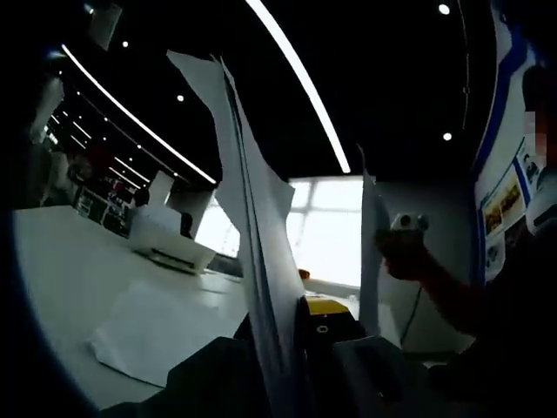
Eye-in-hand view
Which is nearest the camera out of the white printer at pixel (165,248) and the spot at (337,277)? -> the white printer at pixel (165,248)
Which one is deeper in the image, the spot at (177,273) or the spot at (313,248)? -> the spot at (313,248)
Check if the spot at (333,251) is closer to camera than the spot at (191,244). -> no
How far back from the lens is the spot at (412,183)? Roughly is fine. -> 2.4 metres
Is the spot at (313,232) less than 1.5 metres from the camera? -> no
How much distance lies between the spot at (191,244) and the spot at (177,273), point to point? Roughly is fine. -> 0.2 metres
Estimate the real-world distance between the spot at (412,183) and the white printer at pixel (165,248). Roughly is fine. -> 3.1 metres
